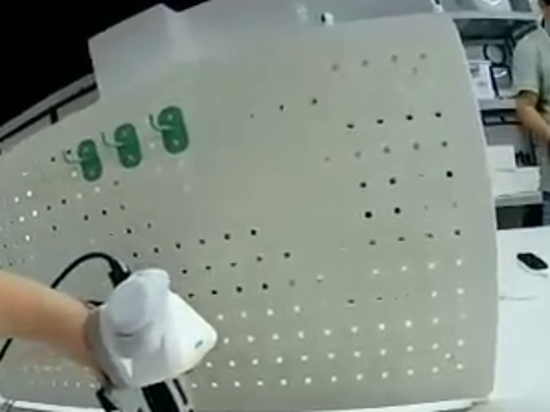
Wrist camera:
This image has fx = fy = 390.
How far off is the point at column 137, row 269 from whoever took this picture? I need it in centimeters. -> 38.2 cm
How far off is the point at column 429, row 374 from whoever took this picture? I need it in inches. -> 13.2 in
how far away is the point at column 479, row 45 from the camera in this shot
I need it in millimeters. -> 2544 mm
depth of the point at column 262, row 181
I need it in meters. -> 0.346 m
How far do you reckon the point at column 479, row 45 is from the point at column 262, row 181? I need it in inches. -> 118.7 in
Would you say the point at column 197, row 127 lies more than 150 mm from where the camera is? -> Yes
